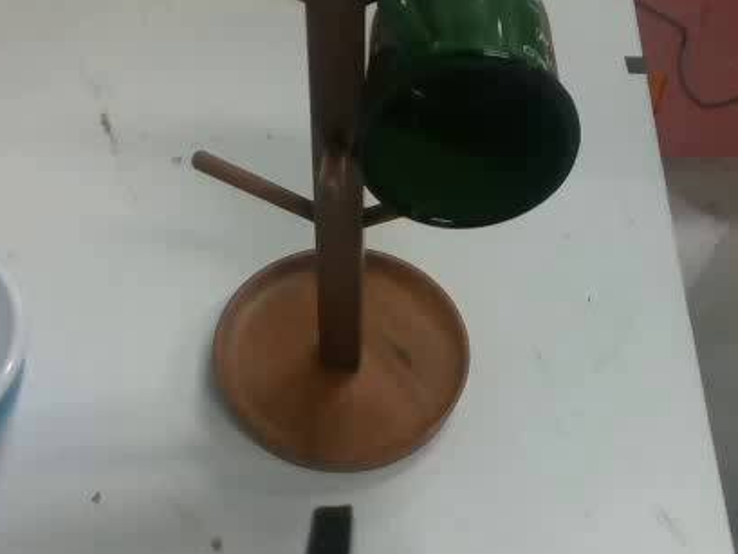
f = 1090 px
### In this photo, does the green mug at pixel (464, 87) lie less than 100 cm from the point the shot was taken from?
yes

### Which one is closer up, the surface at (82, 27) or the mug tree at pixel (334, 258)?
mug tree at pixel (334, 258)

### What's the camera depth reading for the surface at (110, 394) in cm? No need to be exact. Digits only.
63

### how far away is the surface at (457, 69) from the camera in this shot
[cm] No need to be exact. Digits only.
41

